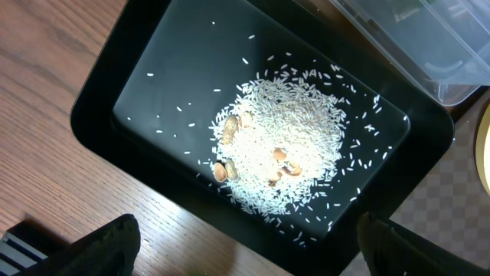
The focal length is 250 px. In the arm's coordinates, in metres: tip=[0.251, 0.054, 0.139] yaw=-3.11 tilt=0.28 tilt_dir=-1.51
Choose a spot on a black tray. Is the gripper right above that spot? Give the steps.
Black tray: at (153, 84)
Where the gripper would land: (247, 147)
Gap right in the picture ≈ -0.089 m
Gap up in the picture ≈ 0.059 m
Picture right, in the arm's axes = (cos(yaw), sin(yaw)) = (cos(-3.11), sin(-3.11)) = (-1.000, -0.032)
Picture up, in the arm's axes = (-sin(yaw), cos(yaw)) = (0.032, -1.000)
Move = gap right · picture right + gap up · picture up = -0.089 · (-1.000, -0.032) + 0.059 · (0.032, -1.000) = (0.091, -0.056) m
New position = tip + move = (0.251, 0.054) + (0.091, -0.056) = (0.342, -0.002) m
Length of the move = √(0.091² + (-0.056)²) = 0.107 m
Lined up (within 0.02 m)? 0.107 ≥ 0.02, so no
